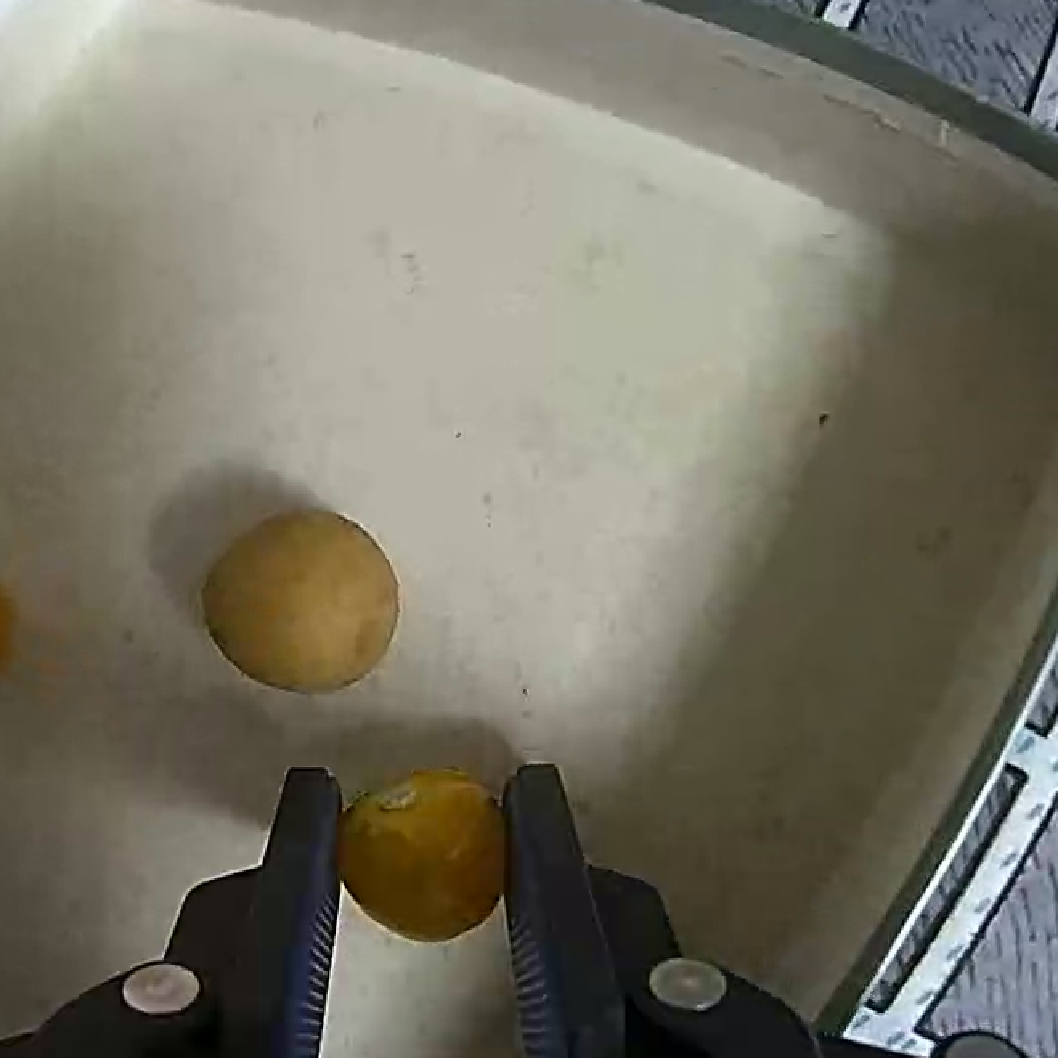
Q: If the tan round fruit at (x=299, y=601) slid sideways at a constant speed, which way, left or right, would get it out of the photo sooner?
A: left
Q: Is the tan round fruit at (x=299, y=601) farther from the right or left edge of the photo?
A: right
